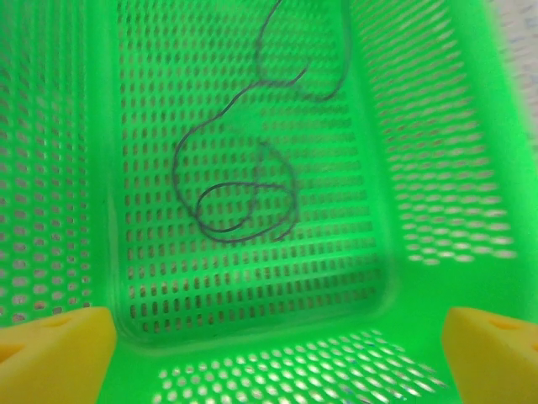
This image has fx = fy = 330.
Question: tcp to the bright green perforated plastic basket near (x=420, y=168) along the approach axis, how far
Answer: 13.7 cm forward.

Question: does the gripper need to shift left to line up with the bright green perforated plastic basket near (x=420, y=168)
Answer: No.

